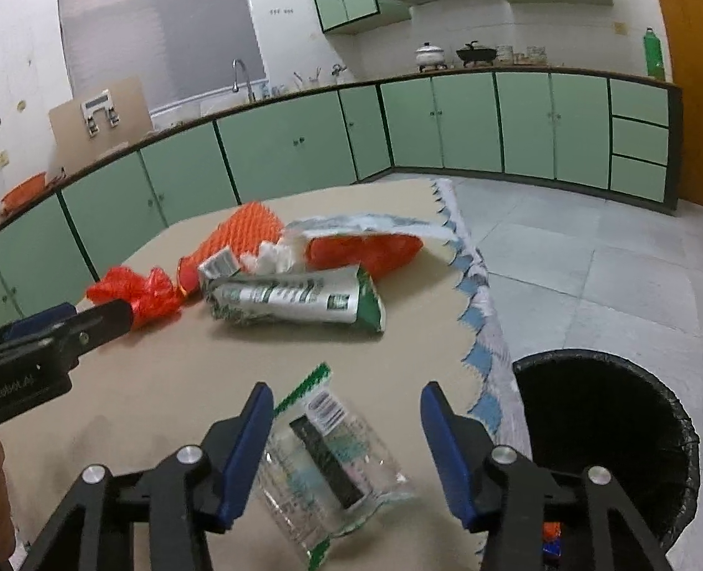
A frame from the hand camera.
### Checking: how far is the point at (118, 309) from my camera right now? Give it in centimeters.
14.0 centimeters

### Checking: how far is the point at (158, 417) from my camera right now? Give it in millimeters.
192 millimeters

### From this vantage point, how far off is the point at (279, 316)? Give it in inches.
9.3 inches

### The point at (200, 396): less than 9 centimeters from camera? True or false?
false

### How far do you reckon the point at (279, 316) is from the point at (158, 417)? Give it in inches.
4.5 inches

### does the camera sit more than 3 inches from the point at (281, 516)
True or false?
true

